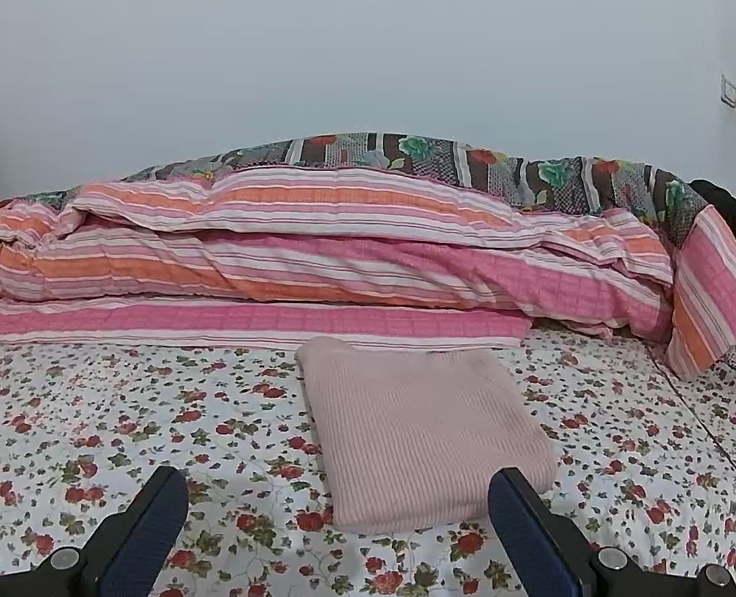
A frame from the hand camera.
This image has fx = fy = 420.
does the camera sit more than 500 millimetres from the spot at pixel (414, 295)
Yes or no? yes
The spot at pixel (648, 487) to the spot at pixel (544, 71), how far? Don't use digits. eight hundred thirty-nine millimetres
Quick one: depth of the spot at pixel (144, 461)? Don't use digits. three hundred forty-four millimetres
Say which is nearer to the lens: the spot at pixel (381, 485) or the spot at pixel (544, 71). the spot at pixel (381, 485)
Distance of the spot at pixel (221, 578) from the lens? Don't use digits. two hundred forty-nine millimetres
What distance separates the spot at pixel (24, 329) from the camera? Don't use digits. five hundred thirty-seven millimetres
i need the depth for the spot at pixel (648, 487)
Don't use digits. three hundred forty-three millimetres
